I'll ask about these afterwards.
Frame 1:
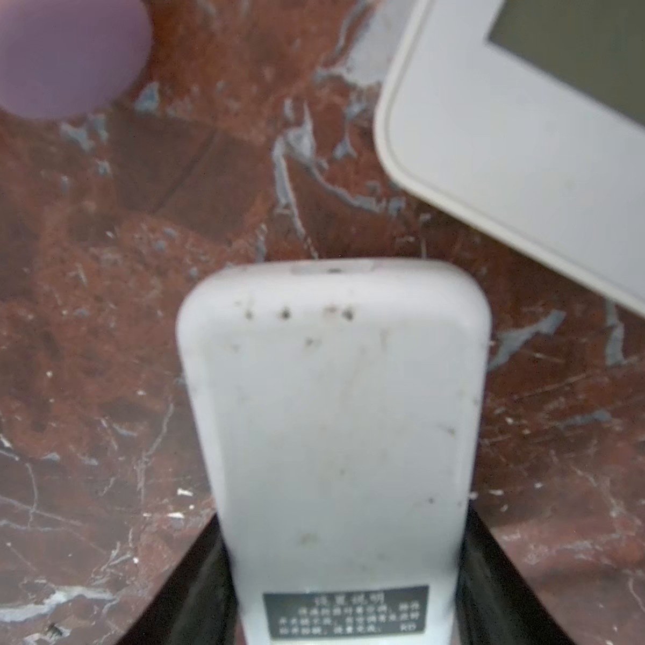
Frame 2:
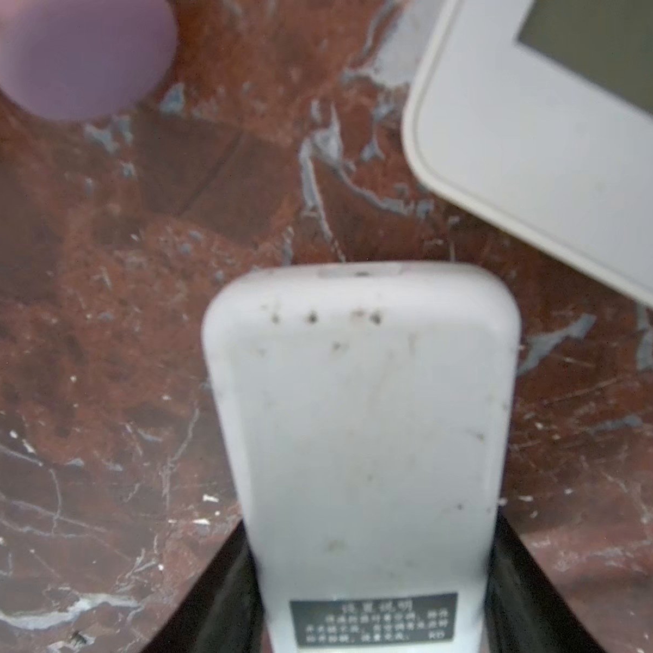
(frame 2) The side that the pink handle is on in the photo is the left.
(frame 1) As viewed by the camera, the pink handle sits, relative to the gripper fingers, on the left.
